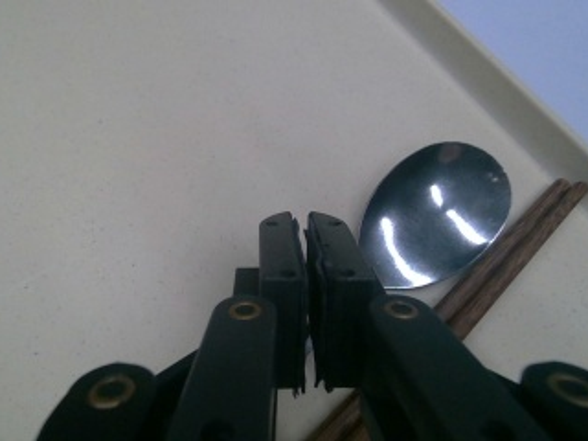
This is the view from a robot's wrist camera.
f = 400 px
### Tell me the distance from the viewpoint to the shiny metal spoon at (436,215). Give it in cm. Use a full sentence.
Measured from the camera, the shiny metal spoon at (436,215) is 11.9 cm away.

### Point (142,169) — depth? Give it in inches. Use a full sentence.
In camera coordinates, point (142,169) has a depth of 5.1 in.

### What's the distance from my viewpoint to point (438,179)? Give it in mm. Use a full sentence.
Along the camera's viewing axis, point (438,179) is 120 mm out.

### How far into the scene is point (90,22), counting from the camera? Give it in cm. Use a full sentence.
In camera coordinates, point (90,22) has a depth of 15.1 cm.

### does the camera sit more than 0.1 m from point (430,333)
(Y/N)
N.

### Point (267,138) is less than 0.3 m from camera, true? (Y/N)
Y.

